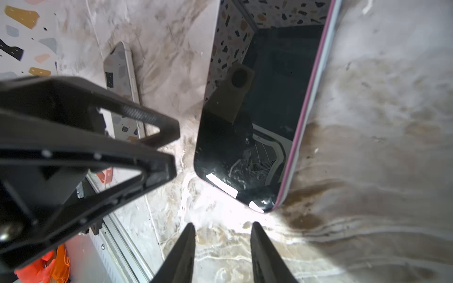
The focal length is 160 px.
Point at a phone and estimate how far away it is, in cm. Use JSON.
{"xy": [272, 39], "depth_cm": 9.7}
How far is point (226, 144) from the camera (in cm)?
11.5
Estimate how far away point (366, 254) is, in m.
0.09
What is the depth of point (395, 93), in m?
0.07
